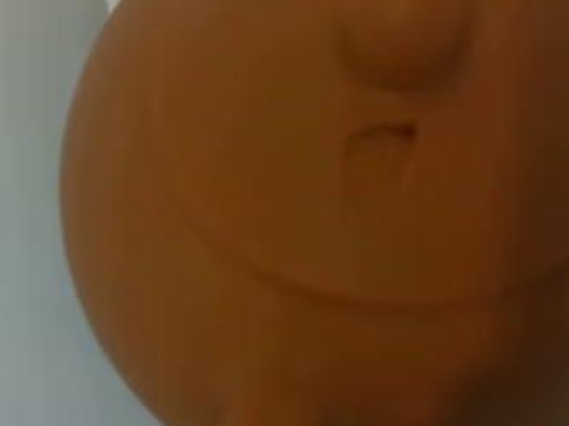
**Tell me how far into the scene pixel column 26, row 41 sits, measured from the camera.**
14.1in

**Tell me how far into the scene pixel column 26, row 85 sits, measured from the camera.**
14.1in

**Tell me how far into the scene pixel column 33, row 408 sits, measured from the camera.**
13.9in

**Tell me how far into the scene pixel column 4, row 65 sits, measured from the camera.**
14.0in

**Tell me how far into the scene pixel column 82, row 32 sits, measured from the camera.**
14.3in

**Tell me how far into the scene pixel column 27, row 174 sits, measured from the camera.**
14.1in

